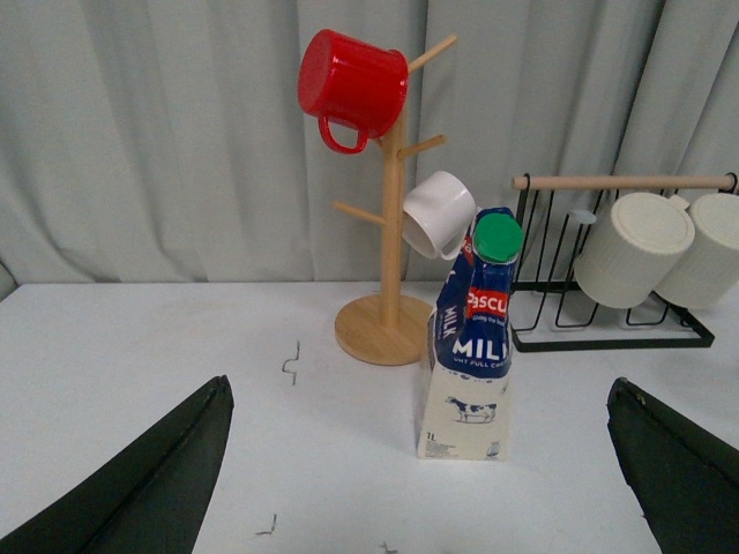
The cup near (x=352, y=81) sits 310 millimetres from the gripper's fingertips.
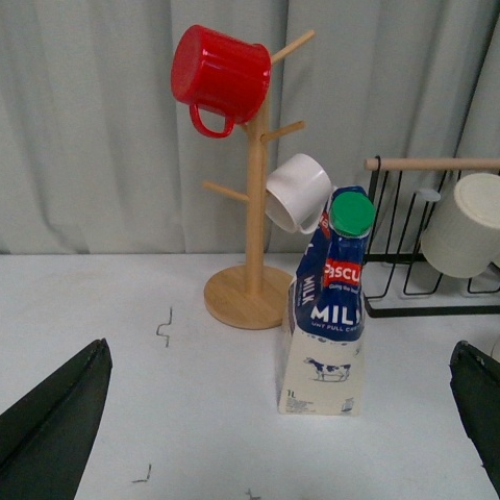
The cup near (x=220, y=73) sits 309 millimetres from the gripper's fingertips.
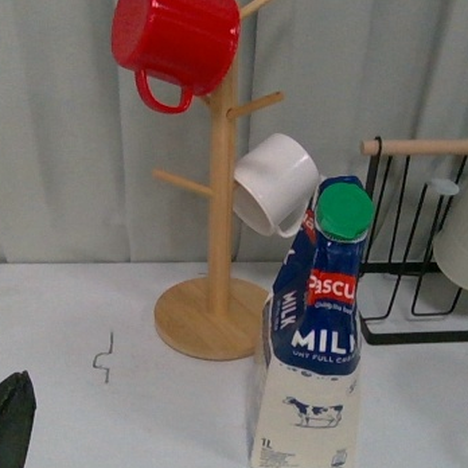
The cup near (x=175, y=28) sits 310 millimetres from the gripper's fingertips.
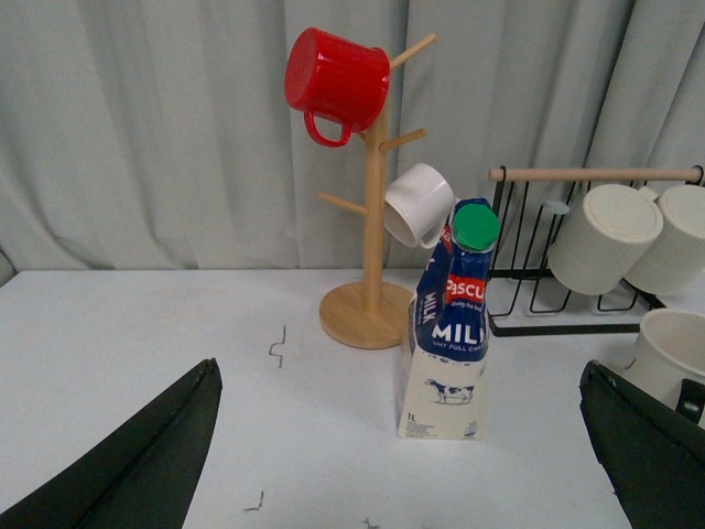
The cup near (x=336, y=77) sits 310 millimetres from the gripper's fingertips.
